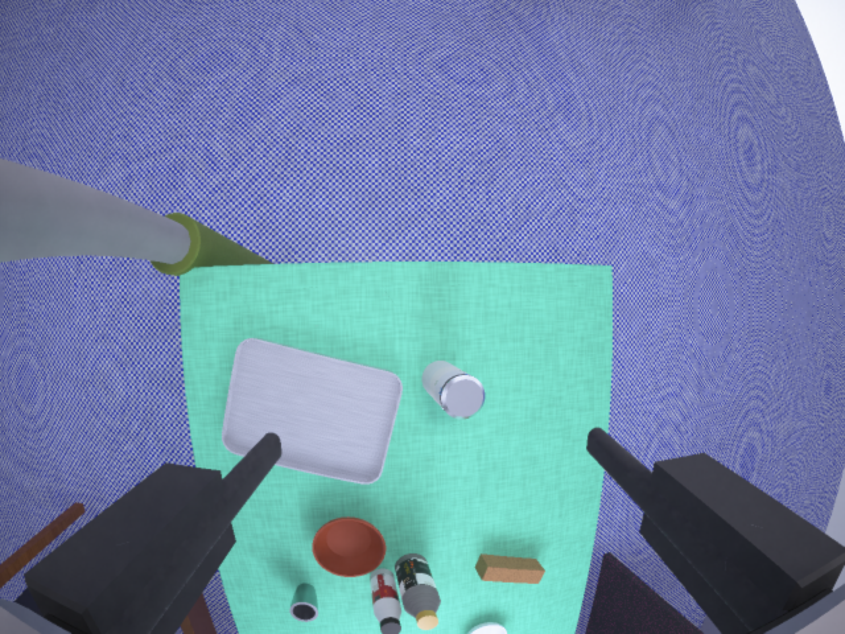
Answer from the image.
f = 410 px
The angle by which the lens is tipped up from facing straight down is 11°.
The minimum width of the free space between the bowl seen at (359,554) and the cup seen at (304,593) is 6.0 cm.
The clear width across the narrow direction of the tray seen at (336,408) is 16.8 cm.
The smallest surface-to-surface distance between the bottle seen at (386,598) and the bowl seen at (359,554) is 2.5 cm.
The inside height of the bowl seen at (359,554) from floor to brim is 2.9 cm.
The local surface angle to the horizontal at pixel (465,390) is 0°.
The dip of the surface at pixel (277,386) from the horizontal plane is 0°.
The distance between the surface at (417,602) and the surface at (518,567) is 20.6 cm.
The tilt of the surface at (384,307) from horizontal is 0°.
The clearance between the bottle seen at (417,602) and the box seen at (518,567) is 8.5 cm.
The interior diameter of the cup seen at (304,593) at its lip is 3.7 cm.
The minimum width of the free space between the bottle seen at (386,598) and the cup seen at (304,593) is 8.9 cm.
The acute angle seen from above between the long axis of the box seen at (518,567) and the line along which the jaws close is 19°.
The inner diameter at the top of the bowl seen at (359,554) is 10.6 cm.
